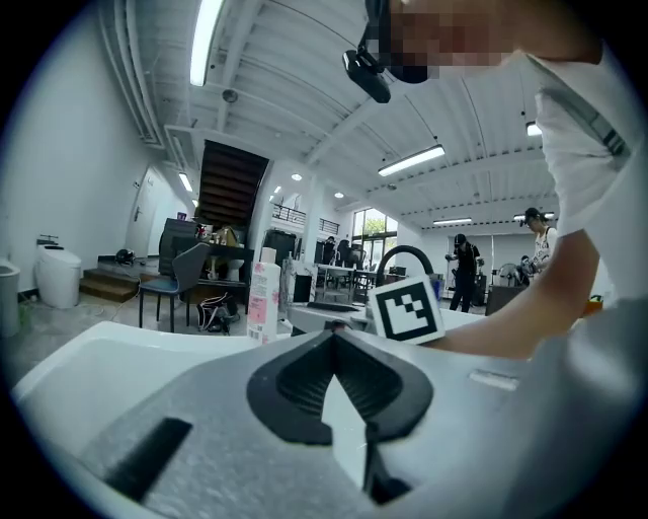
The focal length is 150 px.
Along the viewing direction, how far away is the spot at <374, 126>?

182.5 cm

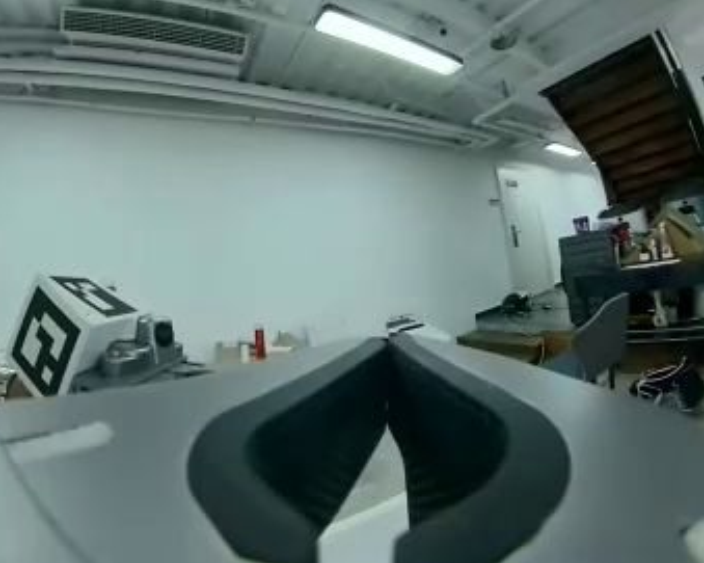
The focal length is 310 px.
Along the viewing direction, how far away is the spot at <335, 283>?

293.0 cm

